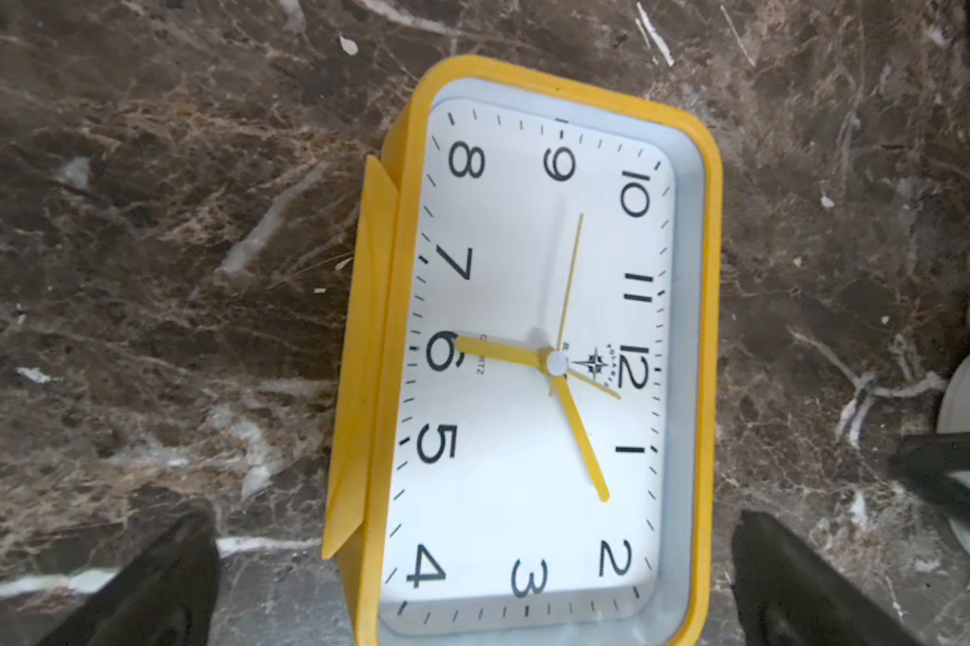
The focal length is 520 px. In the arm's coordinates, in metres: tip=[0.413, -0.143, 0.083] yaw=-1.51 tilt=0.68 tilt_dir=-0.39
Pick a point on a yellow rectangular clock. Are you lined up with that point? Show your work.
Yellow rectangular clock: pixel (525, 445)
Going straight down, the gripper lands at: (420, 479)
Gap right in the image ≈ 0.029 m
Gap up in the image ≈ 0.005 m
Image right, in the arm's axes = (cos(yaw), sin(yaw)) = (cos(-1.51), sin(-1.51)) = (0.061, -0.998)
Image up, in the arm's axes = (-sin(yaw), cos(yaw)) = (0.998, 0.061)
Move = gap right × image right + gap up × image up = 0.029 × (0.061, -0.998) + 0.005 × (0.998, 0.061) = (0.007, -0.029) m
New position = tip + move = (0.413, -0.143) + (0.007, -0.029) = (0.420, -0.172) m
Length of the move = √(0.007² + (-0.029)²) = 0.030 m
Lined up (within 0.02 m)? 0.030 ≥ 0.02, so no
